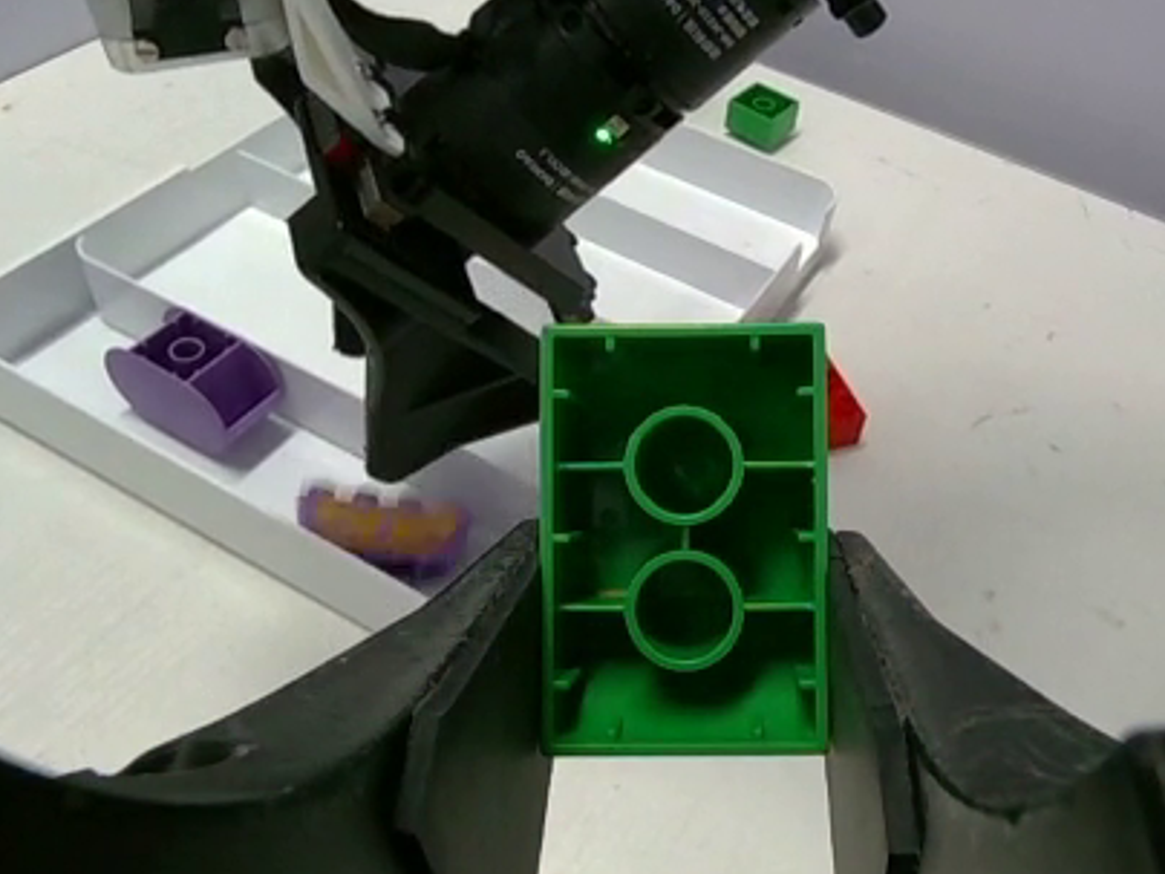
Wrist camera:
At full length, the green lego seen at (681, 431) measures close to 5 centimeters.
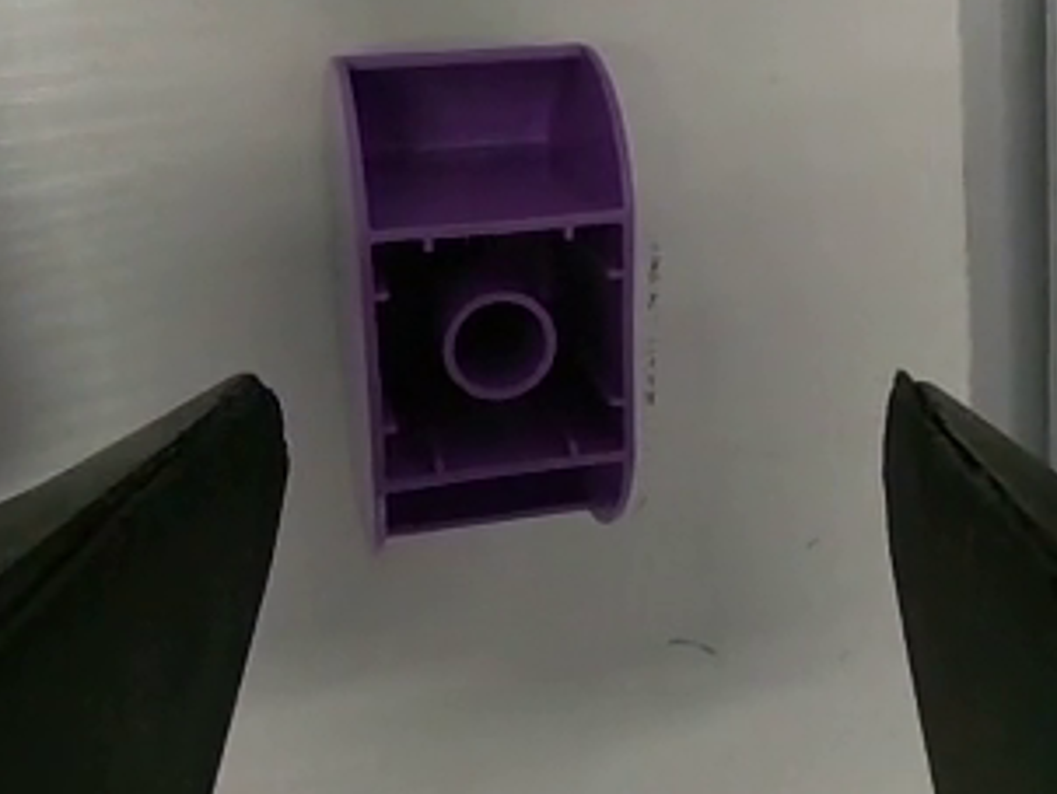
At full length, the purple lego measures close to 6 centimeters.
